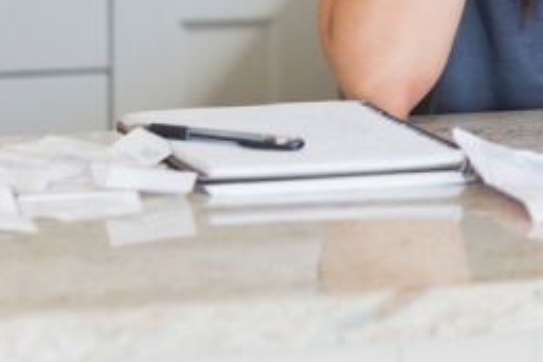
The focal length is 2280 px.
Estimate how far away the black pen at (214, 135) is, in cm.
155.6
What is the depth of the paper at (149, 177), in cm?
144.6
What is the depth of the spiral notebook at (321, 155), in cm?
151.8
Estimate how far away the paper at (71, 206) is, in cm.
140.5
